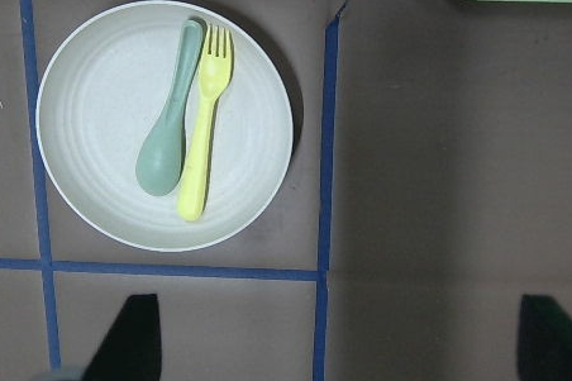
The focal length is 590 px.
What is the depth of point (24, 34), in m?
0.48
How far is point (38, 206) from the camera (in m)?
0.52
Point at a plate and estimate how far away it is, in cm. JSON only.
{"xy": [106, 77], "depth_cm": 48.1}
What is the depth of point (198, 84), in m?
0.47
